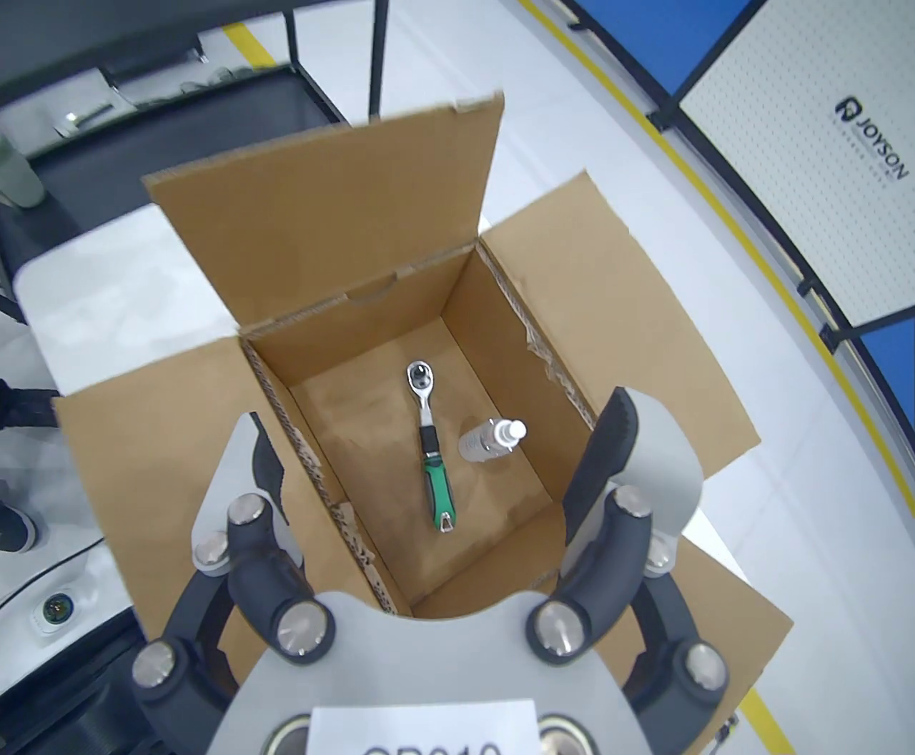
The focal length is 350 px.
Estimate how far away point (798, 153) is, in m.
1.431
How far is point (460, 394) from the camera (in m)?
0.456
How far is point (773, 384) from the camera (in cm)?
154.5
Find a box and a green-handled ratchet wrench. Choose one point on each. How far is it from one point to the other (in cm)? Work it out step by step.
Box: pixel (343, 214), depth ≈ 23.4 cm
Green-handled ratchet wrench: pixel (432, 457), depth ≈ 40.5 cm
Gap in the image plane ≈ 21.3 cm
Depth gap = 40.5 - 23.4 = 17.1 cm
Total distance = √(gap in the image plane² + depth gap²) = √(21.3² + 17.1²) = 27.3 cm
